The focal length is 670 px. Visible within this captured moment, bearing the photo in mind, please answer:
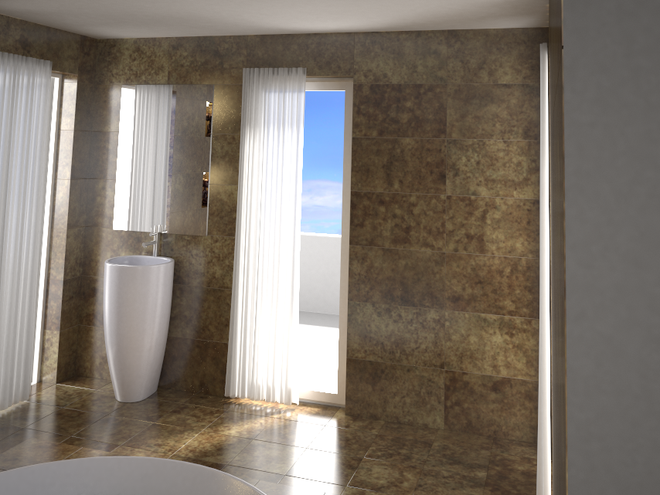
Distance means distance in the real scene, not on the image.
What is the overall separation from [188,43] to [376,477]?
3.05m

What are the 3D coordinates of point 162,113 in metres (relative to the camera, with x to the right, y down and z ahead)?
(-1.24, -0.97, 4.86)

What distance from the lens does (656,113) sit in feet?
1.49

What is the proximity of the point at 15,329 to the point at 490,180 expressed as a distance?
10.4 ft

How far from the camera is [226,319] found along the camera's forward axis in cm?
490

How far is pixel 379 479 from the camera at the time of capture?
12.8ft

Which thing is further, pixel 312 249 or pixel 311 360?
pixel 312 249

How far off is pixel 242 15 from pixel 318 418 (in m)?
2.59

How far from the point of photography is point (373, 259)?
178 inches

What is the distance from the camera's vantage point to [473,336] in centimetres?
438

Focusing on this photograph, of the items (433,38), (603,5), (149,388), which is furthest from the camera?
(149,388)

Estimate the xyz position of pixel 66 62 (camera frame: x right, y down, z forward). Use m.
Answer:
(-1.91, -1.30, 4.69)

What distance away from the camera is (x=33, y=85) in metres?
4.38

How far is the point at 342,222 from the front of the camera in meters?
4.66

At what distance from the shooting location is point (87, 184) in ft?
16.8

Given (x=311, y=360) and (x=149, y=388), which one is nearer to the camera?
(x=149, y=388)

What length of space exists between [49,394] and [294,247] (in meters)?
1.93

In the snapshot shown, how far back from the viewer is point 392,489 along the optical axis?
3.79m

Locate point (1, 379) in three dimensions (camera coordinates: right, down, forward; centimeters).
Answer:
(-207, 79, 460)

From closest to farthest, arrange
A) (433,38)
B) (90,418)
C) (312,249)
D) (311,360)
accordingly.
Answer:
1. (433,38)
2. (90,418)
3. (311,360)
4. (312,249)

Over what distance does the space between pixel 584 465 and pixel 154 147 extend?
473cm

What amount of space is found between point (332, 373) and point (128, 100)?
2.62 metres

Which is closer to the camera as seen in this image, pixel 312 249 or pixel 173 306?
pixel 173 306
